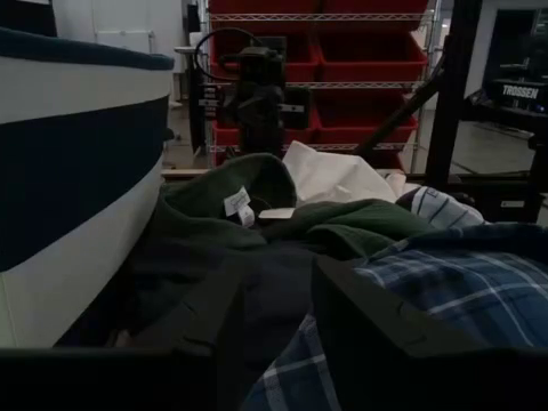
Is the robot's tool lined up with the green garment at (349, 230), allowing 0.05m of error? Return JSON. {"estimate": false}
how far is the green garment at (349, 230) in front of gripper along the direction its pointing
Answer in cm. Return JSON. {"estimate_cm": 21.2}
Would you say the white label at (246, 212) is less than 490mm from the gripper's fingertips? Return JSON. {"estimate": true}
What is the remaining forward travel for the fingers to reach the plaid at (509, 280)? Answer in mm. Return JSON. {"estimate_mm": 34}
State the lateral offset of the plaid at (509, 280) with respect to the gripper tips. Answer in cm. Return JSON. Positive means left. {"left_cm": -9.6}
